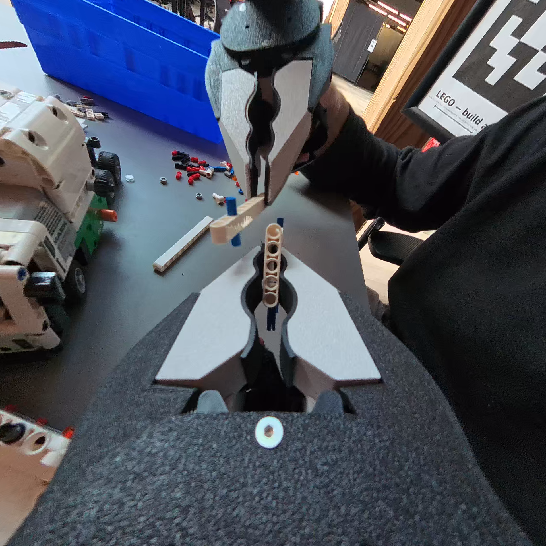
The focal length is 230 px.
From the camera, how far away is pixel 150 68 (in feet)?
1.01

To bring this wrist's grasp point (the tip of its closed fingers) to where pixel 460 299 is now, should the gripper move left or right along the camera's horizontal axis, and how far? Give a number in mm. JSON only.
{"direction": "right", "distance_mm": 211}

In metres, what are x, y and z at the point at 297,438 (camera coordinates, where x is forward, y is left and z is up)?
(0.049, -0.005, -0.035)

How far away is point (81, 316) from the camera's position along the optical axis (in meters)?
0.16

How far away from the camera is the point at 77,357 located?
0.14m

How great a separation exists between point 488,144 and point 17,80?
0.61m

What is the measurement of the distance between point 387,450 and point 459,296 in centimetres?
28.4

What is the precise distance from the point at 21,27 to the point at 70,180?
57.7 centimetres

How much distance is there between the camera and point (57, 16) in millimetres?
281

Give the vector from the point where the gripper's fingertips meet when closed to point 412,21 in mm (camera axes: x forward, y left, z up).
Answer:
(449, -366, 646)

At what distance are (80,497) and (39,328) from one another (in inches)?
4.12

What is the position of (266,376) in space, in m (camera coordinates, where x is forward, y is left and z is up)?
(0.157, 0.004, -0.071)

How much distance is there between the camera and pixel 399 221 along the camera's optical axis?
36.2cm

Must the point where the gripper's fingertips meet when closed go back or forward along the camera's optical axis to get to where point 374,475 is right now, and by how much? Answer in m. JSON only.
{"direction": "back", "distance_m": 0.109}

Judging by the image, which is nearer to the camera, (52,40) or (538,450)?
(538,450)

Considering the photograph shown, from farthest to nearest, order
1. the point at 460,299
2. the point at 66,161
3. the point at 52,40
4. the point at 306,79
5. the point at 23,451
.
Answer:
the point at 52,40, the point at 460,299, the point at 306,79, the point at 66,161, the point at 23,451

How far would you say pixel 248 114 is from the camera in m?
0.16

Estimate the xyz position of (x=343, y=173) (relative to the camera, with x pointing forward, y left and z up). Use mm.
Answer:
(343, -106, 149)

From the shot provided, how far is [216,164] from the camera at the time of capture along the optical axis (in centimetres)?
33.6

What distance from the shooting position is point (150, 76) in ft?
1.03

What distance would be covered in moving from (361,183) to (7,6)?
768 mm

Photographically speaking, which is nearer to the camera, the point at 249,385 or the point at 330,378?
the point at 330,378

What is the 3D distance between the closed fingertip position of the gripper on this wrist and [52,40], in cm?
44.0

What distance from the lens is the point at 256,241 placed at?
26.3 cm

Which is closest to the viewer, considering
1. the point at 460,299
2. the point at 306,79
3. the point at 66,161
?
the point at 66,161

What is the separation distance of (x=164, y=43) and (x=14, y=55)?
260 mm
